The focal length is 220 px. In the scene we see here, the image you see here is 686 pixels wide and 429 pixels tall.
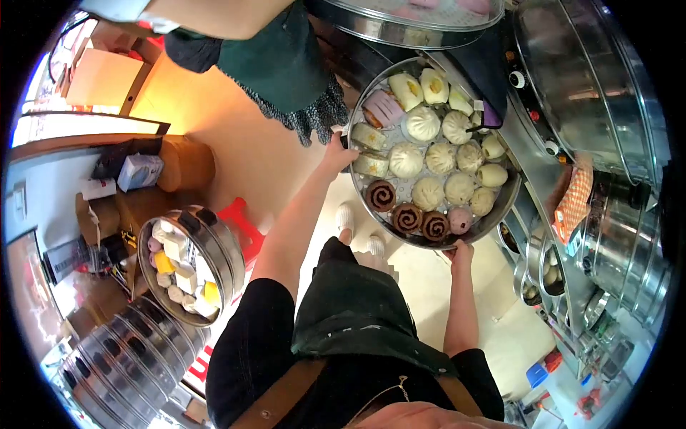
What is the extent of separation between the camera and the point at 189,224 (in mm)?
650

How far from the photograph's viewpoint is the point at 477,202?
551 mm

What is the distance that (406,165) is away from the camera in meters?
0.53

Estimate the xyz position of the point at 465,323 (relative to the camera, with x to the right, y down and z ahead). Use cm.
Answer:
(29.7, 25.3, 41.6)

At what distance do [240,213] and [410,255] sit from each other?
3.429 feet

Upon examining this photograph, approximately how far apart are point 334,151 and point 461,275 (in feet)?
1.36

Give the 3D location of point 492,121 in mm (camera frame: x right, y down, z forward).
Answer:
(334, -211, 366)

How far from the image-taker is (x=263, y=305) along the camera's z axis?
274 millimetres

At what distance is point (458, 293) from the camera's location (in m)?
0.45

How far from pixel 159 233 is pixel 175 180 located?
13.94 inches

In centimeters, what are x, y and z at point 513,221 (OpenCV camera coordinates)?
(77.0, 2.2, 75.4)

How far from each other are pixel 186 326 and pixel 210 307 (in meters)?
0.34

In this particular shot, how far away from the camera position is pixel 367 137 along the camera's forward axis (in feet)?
1.66

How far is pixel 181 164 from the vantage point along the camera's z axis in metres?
0.88

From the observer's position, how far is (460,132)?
49.3cm

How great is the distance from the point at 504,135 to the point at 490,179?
0.17 m

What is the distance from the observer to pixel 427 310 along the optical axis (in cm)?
138.3

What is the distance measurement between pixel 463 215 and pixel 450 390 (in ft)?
1.53
